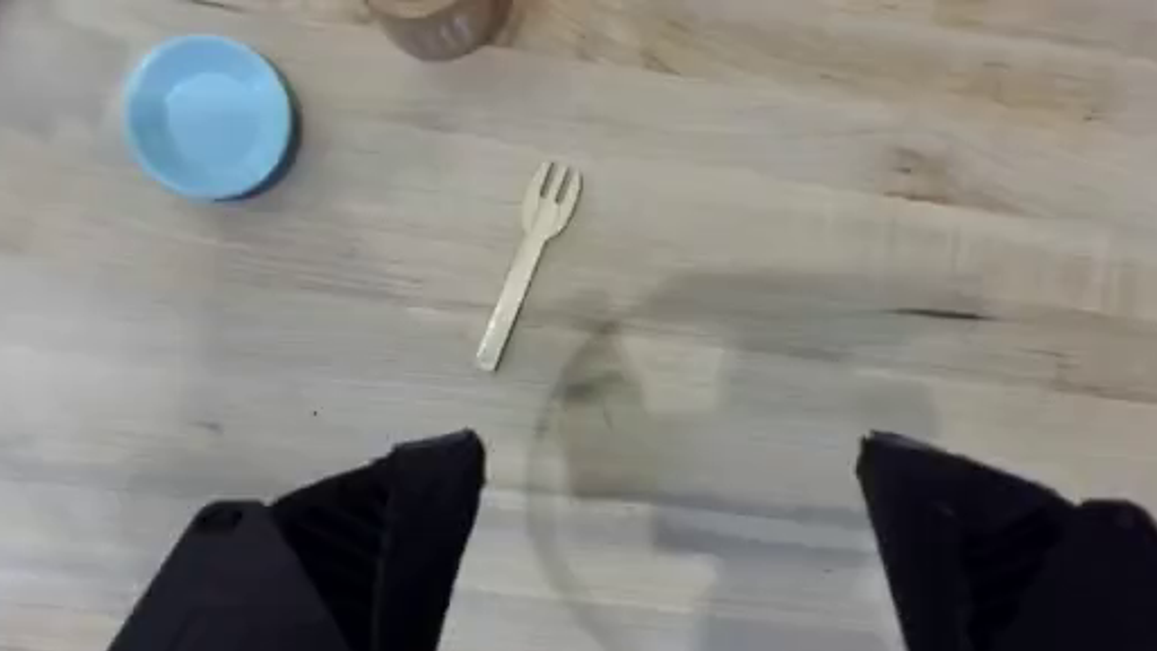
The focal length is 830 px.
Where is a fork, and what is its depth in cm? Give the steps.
Location: (525, 279)
Opposite edges: (484, 366), (565, 163)
Span in pixels = √((565 − 484)² + (366 − 163)²) = 219 px
True span ≈ 11.3 cm
Distance = focal length × true span / span in pixels = 830 × 11.3 / 219 = 42.8 cm
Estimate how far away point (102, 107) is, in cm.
41.1
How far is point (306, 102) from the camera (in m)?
0.417
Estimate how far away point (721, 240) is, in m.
0.435
